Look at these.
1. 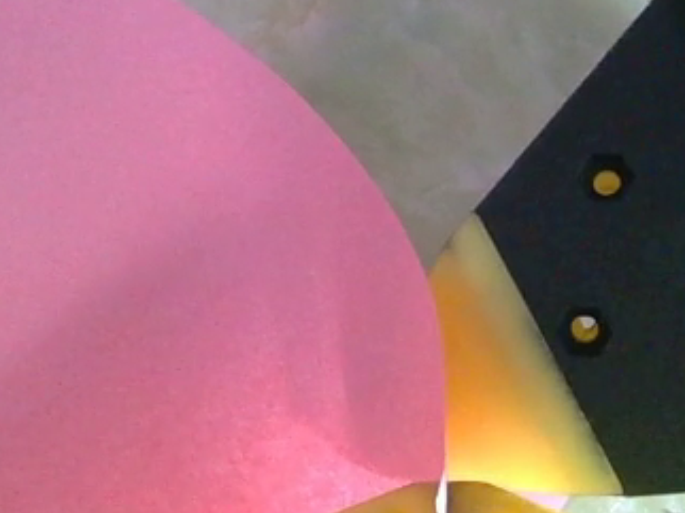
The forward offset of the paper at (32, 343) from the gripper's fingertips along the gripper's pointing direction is 35 mm.
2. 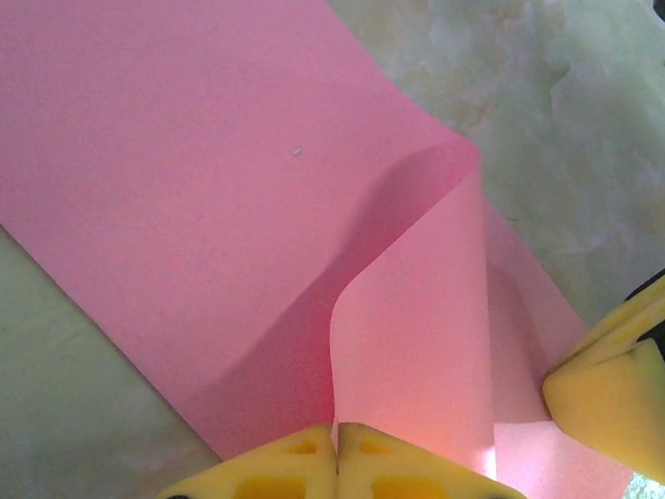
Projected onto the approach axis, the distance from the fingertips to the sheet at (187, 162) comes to 32 mm.
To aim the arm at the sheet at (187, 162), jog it 33 mm to the left and 43 mm up.
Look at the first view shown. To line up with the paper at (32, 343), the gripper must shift left.
